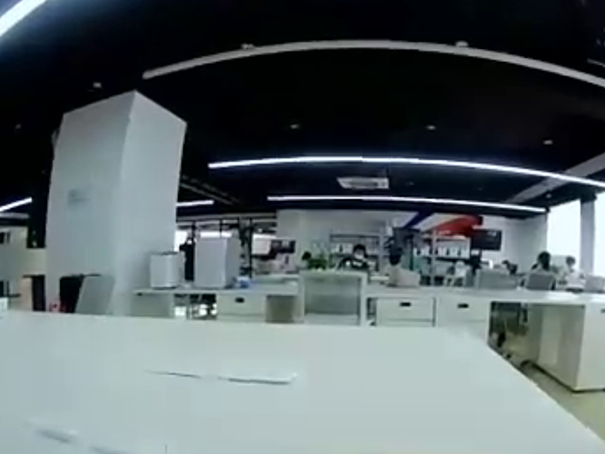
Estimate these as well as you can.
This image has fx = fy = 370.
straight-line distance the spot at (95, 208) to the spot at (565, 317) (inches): 164.5
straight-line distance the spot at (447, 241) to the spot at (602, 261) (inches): 104.5
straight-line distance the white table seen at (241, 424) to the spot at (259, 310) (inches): 87.0
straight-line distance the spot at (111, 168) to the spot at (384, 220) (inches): 145.8
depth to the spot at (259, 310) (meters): 2.598
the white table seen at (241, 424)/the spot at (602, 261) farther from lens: spot at (602, 261)
